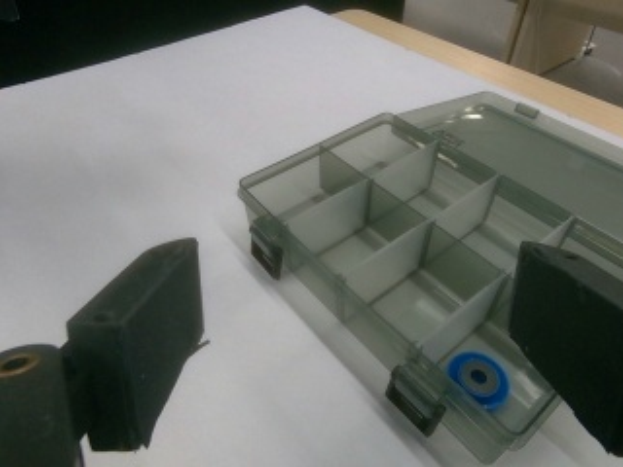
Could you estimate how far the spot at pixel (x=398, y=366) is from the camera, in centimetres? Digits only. 18.3
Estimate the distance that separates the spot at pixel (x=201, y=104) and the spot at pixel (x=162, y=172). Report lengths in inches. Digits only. 4.2
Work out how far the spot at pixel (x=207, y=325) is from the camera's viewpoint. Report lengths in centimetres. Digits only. 23.4
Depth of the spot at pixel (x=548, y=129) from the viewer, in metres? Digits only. 0.353
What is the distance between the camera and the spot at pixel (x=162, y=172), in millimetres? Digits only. 335
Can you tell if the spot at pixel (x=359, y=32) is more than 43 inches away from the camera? No.
